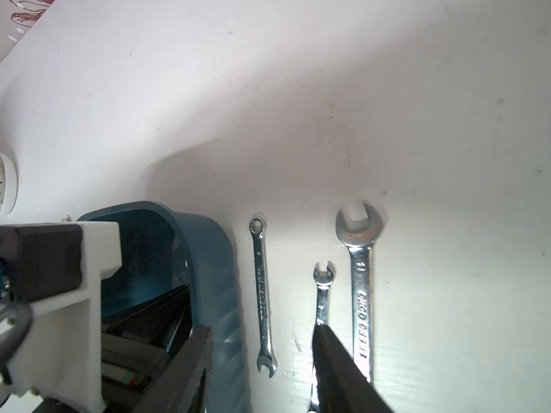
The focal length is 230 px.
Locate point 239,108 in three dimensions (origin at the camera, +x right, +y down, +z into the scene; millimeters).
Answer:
(-33, -82, 206)

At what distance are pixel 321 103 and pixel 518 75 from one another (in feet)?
0.351

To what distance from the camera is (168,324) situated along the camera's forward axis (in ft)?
0.507

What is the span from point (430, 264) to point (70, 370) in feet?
0.691

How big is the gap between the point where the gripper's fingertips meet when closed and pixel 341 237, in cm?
9.3

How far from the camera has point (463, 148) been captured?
14.6 cm

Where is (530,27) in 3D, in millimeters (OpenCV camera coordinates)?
(138, -91, 137)

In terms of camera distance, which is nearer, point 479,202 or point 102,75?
point 479,202

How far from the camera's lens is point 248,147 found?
0.200m

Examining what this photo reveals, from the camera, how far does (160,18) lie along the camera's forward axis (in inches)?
9.85

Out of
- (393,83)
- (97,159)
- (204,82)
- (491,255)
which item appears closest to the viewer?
(491,255)

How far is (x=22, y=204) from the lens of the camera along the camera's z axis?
37.2cm

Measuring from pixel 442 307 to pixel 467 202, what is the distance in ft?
0.197

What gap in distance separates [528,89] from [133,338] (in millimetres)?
261

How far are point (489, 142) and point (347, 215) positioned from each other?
0.085 metres

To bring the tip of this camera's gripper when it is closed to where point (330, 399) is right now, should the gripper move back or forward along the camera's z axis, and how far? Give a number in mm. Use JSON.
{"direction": "back", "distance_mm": 21}

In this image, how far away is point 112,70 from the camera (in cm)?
28.3

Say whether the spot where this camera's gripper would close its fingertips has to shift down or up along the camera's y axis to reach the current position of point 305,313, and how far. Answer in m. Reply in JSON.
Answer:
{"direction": "down", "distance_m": 0.025}

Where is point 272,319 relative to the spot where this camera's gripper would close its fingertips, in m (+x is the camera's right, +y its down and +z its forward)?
(0.004, 0.035, 0.093)

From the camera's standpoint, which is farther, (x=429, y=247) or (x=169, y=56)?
(x=169, y=56)

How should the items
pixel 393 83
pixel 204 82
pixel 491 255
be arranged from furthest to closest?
pixel 204 82
pixel 393 83
pixel 491 255

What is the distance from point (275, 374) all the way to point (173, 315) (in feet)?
0.305

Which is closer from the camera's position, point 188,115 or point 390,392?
point 390,392

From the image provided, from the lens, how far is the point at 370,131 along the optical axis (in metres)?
0.165

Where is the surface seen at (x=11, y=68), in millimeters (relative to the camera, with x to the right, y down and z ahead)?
(-516, -251, 411)

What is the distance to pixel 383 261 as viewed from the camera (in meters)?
0.159

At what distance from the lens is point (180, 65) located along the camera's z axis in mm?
236
